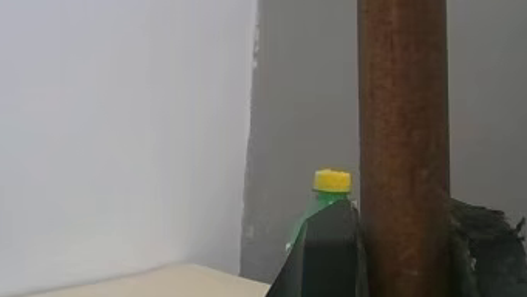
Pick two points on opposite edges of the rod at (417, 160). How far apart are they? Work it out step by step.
True size: about 1.1 cm
Edge pixels: (361, 161), (449, 160)
Apparent size = sqrt((449 - 361)^2 + (161 - 160)^2) = 88 px
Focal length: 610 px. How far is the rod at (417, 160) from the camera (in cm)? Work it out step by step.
Distance = focal length * true size / apparent size = 610 * 1.1 / 88 = 7.6 cm
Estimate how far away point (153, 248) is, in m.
0.734
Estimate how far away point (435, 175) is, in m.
0.076
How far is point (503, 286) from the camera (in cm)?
6.6
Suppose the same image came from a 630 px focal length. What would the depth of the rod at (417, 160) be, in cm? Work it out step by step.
Distance = focal length * true size / apparent size = 630 * 1.1 / 88 = 7.9 cm
